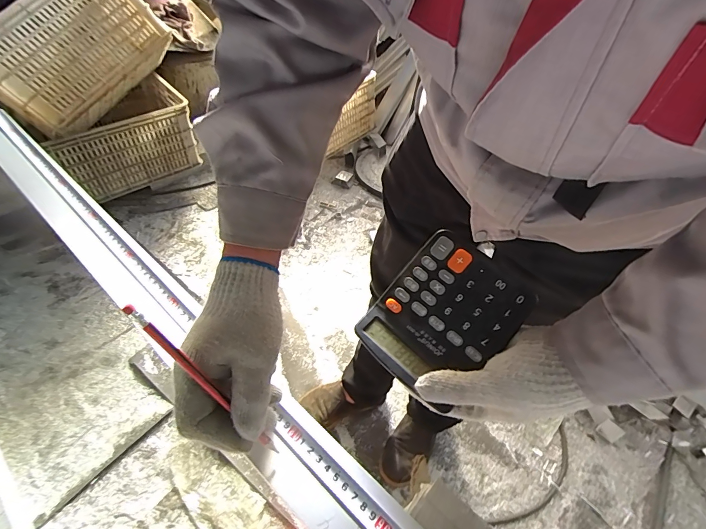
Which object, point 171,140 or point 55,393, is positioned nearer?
point 55,393

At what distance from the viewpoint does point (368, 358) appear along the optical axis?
90.1 cm

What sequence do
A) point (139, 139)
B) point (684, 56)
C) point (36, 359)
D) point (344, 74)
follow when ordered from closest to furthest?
point (684, 56), point (344, 74), point (36, 359), point (139, 139)

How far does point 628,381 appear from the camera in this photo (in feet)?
0.85

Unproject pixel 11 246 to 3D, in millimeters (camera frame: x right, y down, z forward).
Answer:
(-1250, -64, 1316)

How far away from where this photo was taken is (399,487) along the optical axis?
2.786ft

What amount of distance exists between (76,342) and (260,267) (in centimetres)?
107.5

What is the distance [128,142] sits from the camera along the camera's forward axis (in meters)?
1.29

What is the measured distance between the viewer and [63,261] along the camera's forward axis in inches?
48.90

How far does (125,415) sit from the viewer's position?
3.037 ft

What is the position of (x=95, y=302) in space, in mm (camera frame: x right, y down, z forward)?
(-841, 126, 1177)

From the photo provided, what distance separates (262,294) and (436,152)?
313mm

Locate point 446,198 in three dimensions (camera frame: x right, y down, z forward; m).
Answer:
(0.131, -0.093, 0.505)

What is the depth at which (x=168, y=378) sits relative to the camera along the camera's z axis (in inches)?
39.46

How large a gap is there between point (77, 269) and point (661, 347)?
151.0 cm

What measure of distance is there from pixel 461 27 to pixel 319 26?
12.9 cm

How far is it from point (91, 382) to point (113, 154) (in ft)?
2.58

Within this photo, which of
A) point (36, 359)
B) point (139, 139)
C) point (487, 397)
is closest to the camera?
point (487, 397)

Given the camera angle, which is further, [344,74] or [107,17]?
[107,17]

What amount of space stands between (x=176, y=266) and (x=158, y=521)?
0.77 meters

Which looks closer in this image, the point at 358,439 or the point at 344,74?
the point at 344,74

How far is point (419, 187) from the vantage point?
1.753 feet

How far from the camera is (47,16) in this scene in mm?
1055
